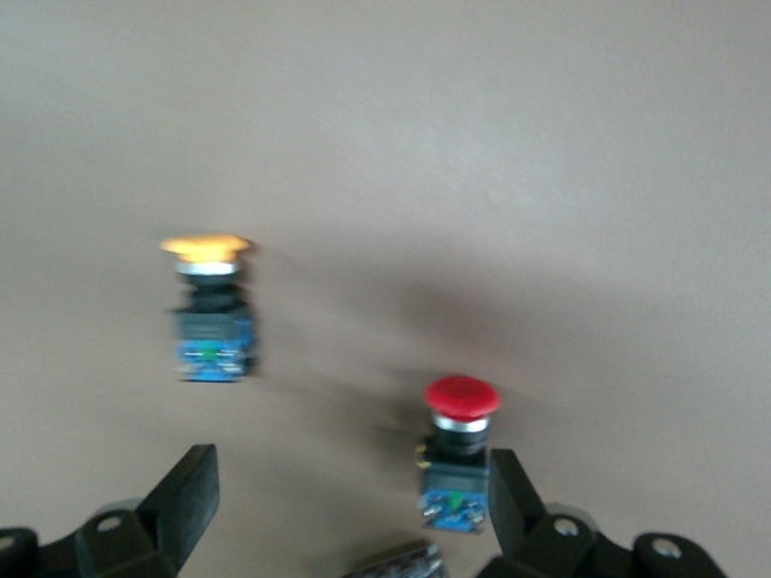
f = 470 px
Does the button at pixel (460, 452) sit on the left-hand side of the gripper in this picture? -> No
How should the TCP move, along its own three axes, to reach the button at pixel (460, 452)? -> Right by 0.050 m / down by 0.035 m / forward by 0.078 m
